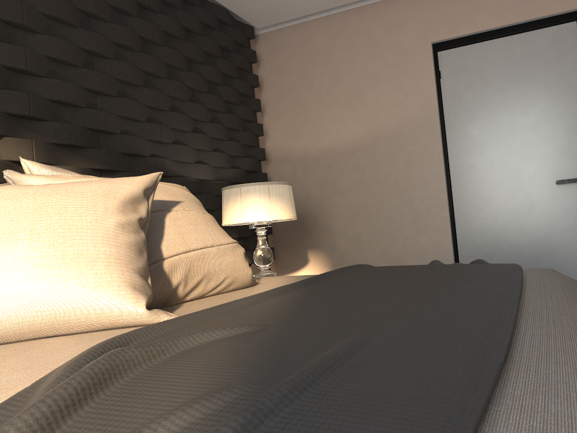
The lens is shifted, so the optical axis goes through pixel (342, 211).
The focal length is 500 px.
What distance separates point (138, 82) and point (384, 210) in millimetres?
1917

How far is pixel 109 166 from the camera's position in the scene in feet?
8.19

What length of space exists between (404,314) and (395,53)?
3.20 meters

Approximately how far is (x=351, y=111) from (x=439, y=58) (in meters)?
0.77

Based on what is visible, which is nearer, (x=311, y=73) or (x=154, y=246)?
(x=154, y=246)

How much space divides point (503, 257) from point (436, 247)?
468mm

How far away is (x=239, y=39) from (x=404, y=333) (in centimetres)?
352

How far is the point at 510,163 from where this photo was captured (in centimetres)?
349

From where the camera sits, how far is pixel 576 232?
3.33 metres

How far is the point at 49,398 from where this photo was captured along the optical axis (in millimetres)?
547

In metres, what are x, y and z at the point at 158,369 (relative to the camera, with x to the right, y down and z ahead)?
(-0.25, 0.21, 0.67)

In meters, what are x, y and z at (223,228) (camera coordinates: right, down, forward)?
(-0.82, 0.11, 3.42)

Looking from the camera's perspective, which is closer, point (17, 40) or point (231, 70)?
point (17, 40)

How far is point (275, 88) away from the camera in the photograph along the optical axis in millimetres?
4139

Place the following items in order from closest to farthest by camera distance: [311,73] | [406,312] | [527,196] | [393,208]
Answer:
[406,312]
[527,196]
[393,208]
[311,73]

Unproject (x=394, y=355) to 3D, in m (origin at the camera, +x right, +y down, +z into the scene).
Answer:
(0.07, 0.19, 0.64)

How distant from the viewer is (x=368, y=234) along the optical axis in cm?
383

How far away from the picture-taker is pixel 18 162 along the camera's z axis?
2084mm

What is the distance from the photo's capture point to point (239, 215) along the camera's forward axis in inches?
113

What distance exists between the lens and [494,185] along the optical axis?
11.6ft

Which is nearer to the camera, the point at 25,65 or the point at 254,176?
the point at 25,65

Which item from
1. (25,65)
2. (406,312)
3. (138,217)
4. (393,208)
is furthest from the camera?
(393,208)

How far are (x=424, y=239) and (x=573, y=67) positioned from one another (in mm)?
1552
